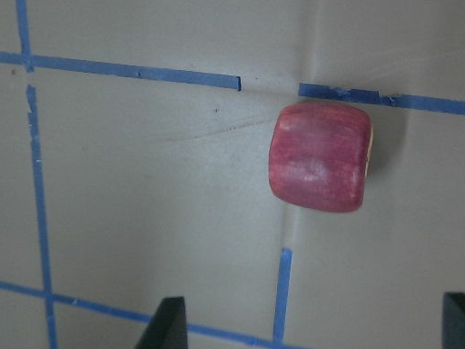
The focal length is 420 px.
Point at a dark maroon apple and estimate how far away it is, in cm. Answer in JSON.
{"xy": [321, 140], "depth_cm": 26.5}
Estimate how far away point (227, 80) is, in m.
0.330
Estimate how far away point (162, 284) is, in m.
0.400
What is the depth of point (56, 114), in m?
0.371
